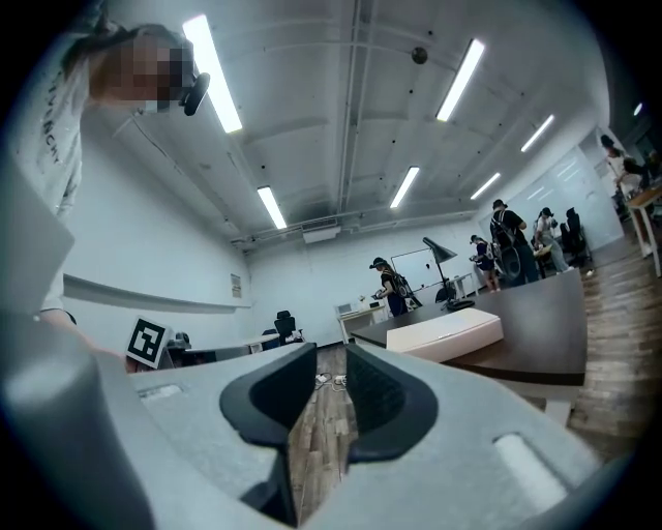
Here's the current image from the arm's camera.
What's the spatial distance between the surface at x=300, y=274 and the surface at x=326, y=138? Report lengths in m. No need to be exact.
3.3

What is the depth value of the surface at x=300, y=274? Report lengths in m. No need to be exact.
4.3

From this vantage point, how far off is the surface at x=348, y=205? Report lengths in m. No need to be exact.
4.3

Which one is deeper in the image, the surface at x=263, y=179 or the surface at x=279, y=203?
surface at x=279, y=203

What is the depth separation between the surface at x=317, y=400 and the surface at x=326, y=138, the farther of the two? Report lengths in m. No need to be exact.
0.7

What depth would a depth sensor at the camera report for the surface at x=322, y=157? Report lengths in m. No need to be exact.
2.6

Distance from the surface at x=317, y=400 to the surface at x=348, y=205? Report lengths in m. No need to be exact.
4.4

